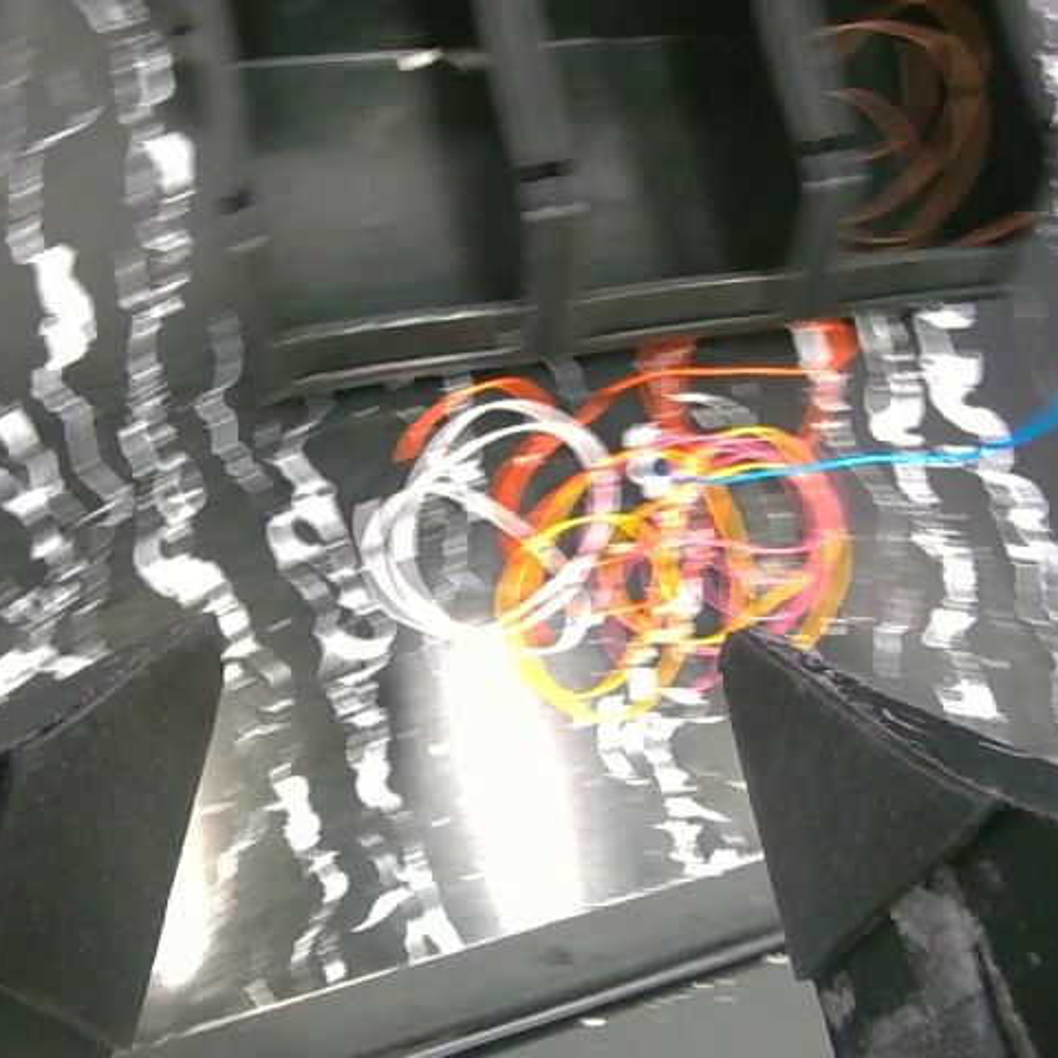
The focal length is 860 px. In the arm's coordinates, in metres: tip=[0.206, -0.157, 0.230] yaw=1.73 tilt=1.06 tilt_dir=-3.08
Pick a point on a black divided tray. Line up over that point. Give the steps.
Black divided tray: pixel (463, 186)
Going straight down, the gripper lands at: (386, 676)
Offset right in the image: about 0.028 m
Offset up in the image: about 0.227 m
Image right, in the arm's axes = (cos(yaw), sin(yaw)) = (cos(1.73), sin(1.73)) = (-0.159, 0.987)
Image up, in the arm's axes = (-sin(yaw), cos(yaw)) = (-0.987, -0.159)
Move = offset right * image right + offset up * image up = 0.028 * (-0.159, 0.987) + 0.227 * (-0.987, -0.159) = (-0.229, -0.008) m
Target = tip + move = (0.206, -0.157) + (-0.229, -0.008) = (-0.023, -0.165) m
Distance to move = sqrt((-0.229)^2 + (-0.008)^2) = 0.229 m
Lined up before moving (within 0.02 m)? 0.229 >= 0.02, so no
